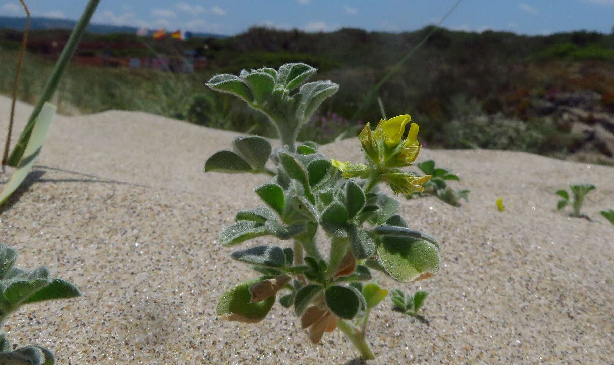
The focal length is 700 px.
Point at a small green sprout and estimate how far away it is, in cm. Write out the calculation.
Position in the image: (320, 208)
Opposite edges: (283, 66), (364, 358)
Apparent size = √((364 − 283)² + (358 − 66)²) = 303 px
True size ≈ 6.7 cm
Depth = focal length × true size ÷ apparent size = 700 × 6.7 ÷ 303 = 15.5 cm
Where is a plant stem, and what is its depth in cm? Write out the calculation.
Position in the image: (356, 339)
Opposite edges: (339, 319), (373, 358)
Apparent size = √((373 − 339)² + (358 − 319)²) = 52 px
True size ≈ 1.3 cm
Depth = focal length × true size ÷ apparent size = 700 × 1.3 ÷ 52 = 17.5 cm
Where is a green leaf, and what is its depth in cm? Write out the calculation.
Position in the image: (404, 233)
Opposite edges: (374, 228), (436, 240)
Apparent size = √((436 − 374)² + (240 − 228)²) = 63 px
True size ≈ 1.4 cm
Depth = focal length × true size ÷ apparent size = 700 × 1.4 ÷ 63 = 15.6 cm
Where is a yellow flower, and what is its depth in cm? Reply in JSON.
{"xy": [405, 182], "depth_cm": 14.4}
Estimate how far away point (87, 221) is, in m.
0.239
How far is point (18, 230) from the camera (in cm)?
22.6
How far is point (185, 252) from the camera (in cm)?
22.6
